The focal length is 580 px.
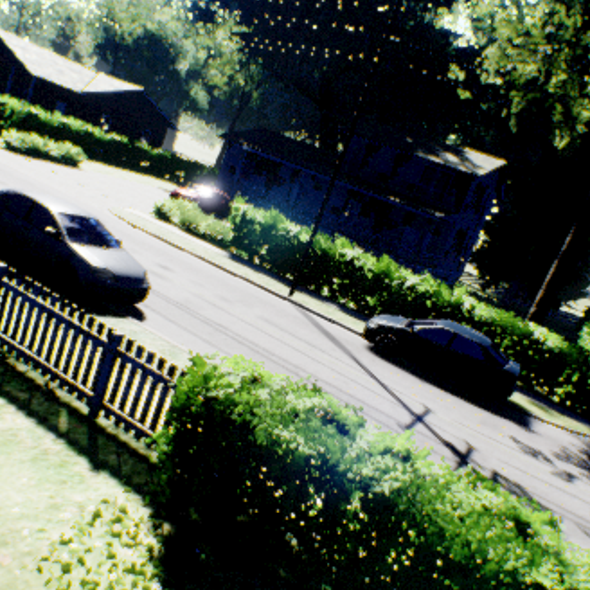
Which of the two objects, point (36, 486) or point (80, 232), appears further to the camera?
point (80, 232)

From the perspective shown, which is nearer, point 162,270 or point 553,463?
point 553,463

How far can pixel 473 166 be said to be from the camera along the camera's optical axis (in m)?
40.4

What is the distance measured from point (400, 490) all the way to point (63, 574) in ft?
10.6

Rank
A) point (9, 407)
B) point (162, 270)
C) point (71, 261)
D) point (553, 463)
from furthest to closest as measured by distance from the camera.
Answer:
point (162, 270) > point (553, 463) > point (71, 261) > point (9, 407)

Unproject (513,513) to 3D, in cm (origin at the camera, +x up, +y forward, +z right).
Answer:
(-224, 573, 224)

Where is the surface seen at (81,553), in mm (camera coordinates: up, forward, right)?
(-2515, 5542, -2062)

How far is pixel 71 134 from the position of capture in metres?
44.1

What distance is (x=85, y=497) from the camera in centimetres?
637

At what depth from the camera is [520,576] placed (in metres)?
4.87

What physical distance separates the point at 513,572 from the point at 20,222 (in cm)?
1198

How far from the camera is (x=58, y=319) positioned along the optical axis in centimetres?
837

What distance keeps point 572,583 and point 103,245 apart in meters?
11.5

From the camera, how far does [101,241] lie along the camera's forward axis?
13.4 meters

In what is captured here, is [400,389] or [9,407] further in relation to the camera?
[400,389]

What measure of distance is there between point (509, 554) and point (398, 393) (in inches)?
373

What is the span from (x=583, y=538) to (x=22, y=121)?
42.0 meters

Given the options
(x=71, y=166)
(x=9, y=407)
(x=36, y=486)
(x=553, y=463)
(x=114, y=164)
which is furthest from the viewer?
(x=114, y=164)

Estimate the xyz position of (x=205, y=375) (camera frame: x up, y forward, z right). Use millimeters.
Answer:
(-912, 6448, -991)

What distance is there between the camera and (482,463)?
11.8 metres

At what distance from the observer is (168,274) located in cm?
1801

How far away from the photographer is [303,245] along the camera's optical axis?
79.8ft

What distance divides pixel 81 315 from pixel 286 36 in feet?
173
